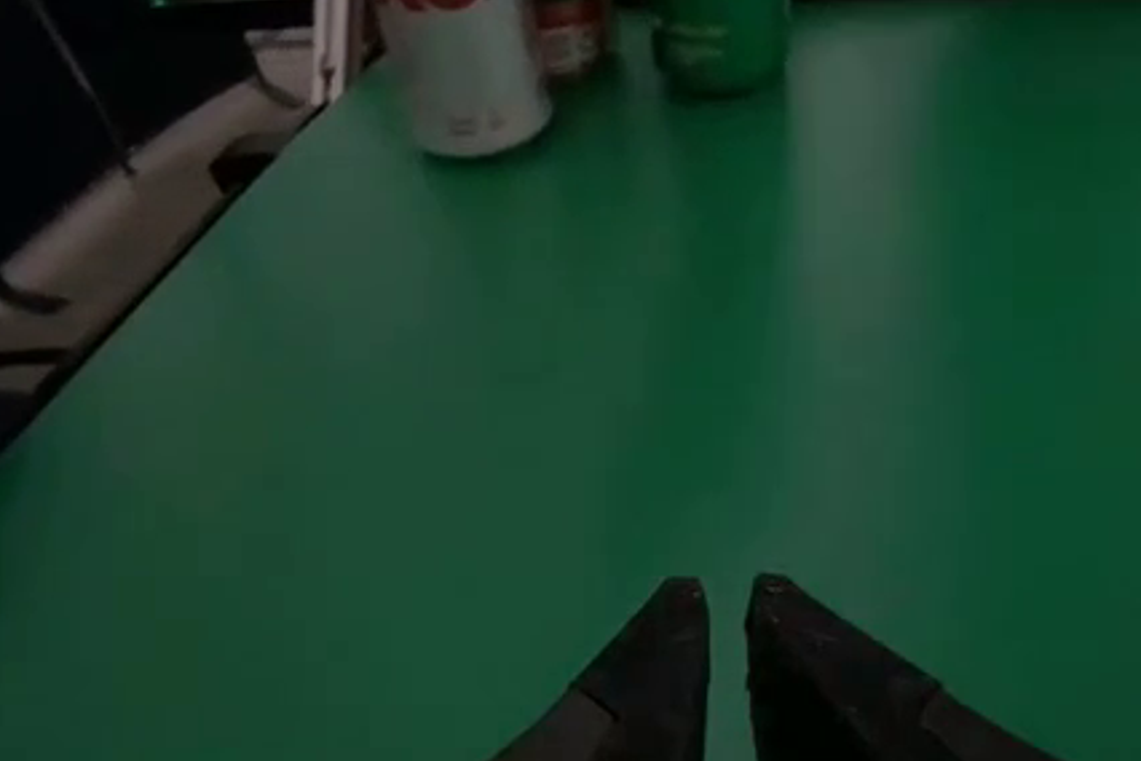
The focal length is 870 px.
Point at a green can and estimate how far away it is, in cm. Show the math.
Pixel: (719, 38)
Opposite edges: (654, 36), (786, 36)
Size in the image = 786 - 654 = 132 px
True size ≈ 6.2 cm
Distance from the camera = focal length · true size / size in the image = 870 · 6.2 / 132 = 40.9 cm
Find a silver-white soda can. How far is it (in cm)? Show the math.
Pixel: (494, 79)
Opposite edges: (394, 72), (533, 45)
Size in the image = √((533 - 394)² + (72 - 45)²) = 142 px
True size ≈ 6.1 cm
Distance from the camera = focal length · true size / size in the image = 870 · 6.1 / 142 = 37.4 cm
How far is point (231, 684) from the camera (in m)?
0.226
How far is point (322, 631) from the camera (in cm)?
23.3
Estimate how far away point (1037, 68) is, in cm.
39.2
